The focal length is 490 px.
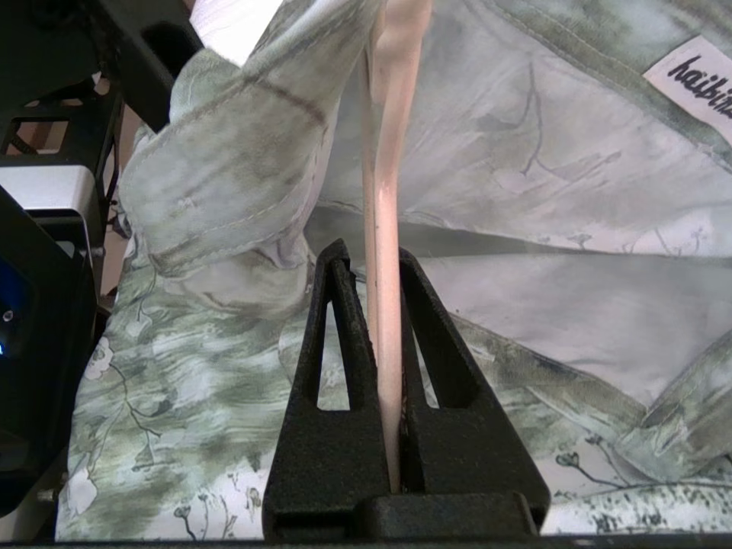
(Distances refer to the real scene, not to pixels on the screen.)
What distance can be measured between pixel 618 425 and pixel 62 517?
13.45 inches

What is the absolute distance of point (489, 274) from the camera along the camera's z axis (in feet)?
0.947

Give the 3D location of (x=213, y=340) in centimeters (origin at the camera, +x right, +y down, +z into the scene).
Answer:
(-10.1, 4.3, 31.8)

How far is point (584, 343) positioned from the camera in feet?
0.837

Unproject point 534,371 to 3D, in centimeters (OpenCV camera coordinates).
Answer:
(8.5, 4.9, 25.7)

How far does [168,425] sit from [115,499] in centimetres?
5.5

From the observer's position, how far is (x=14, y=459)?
1.081 ft

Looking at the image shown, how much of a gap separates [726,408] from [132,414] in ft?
1.076

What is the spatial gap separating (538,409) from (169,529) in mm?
209

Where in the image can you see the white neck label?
[722, 103]

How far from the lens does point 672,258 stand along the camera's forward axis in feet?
0.849

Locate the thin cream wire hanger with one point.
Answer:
(386, 229)

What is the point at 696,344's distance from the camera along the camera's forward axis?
0.784 ft

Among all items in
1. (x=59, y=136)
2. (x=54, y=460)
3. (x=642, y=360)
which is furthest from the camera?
(x=59, y=136)

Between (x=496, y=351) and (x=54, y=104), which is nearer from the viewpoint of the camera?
(x=496, y=351)

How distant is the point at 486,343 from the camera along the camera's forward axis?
0.272 m

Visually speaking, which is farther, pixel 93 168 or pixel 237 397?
pixel 93 168

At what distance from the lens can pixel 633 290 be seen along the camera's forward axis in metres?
0.259

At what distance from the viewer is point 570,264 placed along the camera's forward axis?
0.277 m
